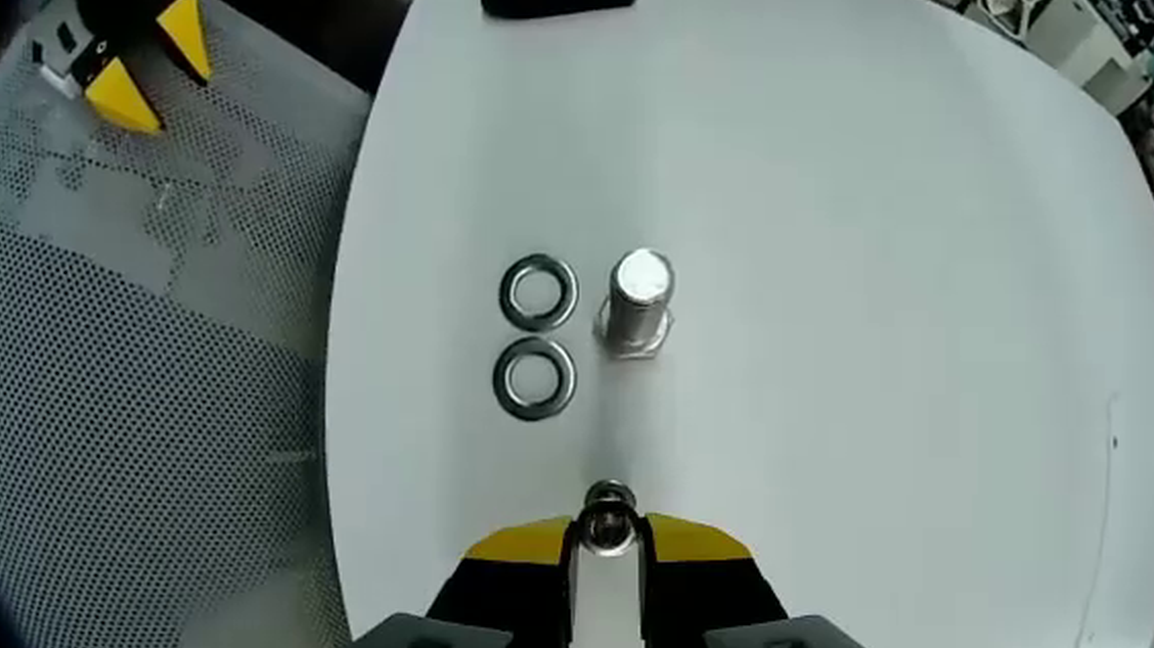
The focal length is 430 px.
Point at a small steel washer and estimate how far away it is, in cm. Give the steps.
Pixel: (528, 346)
Edge pixels: (534, 338), (534, 420)
Size in the image = 420 - 338 = 82 px
Physical size ≈ 3.5 cm
Depth = focal length * physical size / size in the image = 430 * 3.5 / 82 = 18.4 cm
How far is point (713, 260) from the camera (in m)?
0.191
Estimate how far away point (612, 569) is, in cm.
16.3
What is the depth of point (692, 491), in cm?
16.8
